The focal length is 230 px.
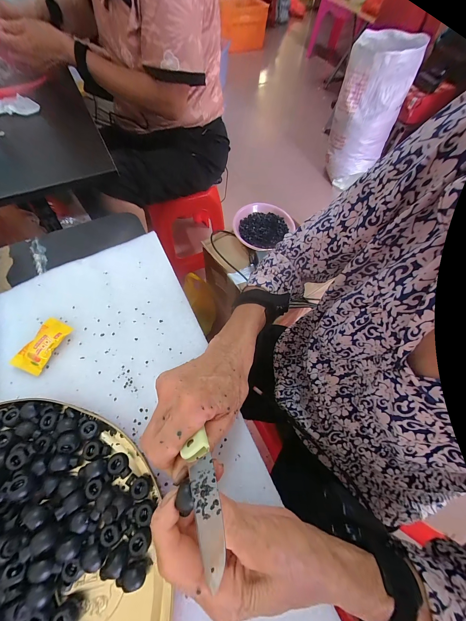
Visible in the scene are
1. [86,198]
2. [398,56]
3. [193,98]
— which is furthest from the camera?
[398,56]

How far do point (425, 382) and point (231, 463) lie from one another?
0.623 feet

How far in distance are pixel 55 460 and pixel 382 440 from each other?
348mm

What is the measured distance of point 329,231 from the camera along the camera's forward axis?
284mm

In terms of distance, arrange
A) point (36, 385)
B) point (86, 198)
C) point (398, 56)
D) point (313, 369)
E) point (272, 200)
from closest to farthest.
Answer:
point (36, 385), point (313, 369), point (86, 198), point (398, 56), point (272, 200)

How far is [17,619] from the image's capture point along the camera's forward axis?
16.6 cm

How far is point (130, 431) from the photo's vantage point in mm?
238

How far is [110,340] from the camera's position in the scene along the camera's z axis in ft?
0.915

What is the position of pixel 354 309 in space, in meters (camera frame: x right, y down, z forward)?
(0.139, -0.001, 0.270)

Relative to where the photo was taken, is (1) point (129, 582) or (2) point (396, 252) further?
(2) point (396, 252)

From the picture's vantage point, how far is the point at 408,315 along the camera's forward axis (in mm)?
209

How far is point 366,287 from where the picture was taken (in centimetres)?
24.8

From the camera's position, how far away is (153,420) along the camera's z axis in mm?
190

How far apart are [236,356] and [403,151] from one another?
24.0 cm

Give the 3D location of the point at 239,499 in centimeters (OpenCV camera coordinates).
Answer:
(0.5, 16.9, 20.9)

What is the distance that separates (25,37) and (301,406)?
91.6cm

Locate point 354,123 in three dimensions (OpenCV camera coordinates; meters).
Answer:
(0.663, -1.022, 1.279)

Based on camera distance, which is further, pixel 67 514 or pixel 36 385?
pixel 36 385

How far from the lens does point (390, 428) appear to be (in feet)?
0.810

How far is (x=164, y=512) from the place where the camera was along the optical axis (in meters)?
0.151

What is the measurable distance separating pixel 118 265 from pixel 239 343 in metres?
0.200

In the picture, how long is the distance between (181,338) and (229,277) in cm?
40.5

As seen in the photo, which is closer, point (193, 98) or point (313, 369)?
point (313, 369)
